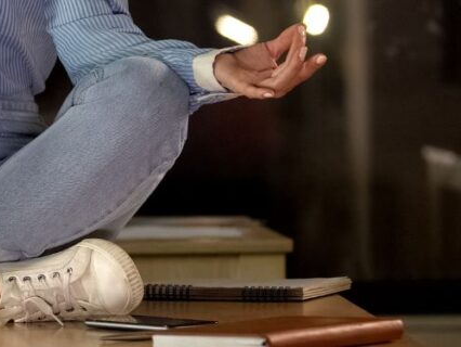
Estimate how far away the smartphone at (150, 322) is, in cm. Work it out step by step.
Opposite edges: (84, 323), (215, 323)
Actual size across the view: about 12.1 cm
Apparent size = 215 - 84 = 131 px
Focal length: about 2780 px
Distance = focal length * actual size / apparent size = 2780 * 12.1 / 131 = 256.8 cm
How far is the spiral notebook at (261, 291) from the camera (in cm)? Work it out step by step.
Opposite edges: (144, 295), (349, 288)
Actual size across the view: about 20.2 cm
Apparent size = sqrt((349 - 144)^2 + (295 - 288)^2) = 205 px
Distance = focal length * actual size / apparent size = 2780 * 20.2 / 205 = 273.9 cm
